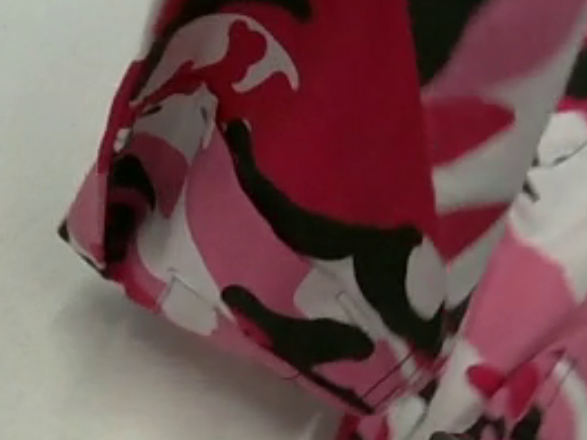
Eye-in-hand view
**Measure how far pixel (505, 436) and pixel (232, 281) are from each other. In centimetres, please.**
20.5

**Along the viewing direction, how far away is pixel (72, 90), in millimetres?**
524

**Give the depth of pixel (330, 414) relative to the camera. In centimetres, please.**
45.9

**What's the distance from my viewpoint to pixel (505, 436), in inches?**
18.0

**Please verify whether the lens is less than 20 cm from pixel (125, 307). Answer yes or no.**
no

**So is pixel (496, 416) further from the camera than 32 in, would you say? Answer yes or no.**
no

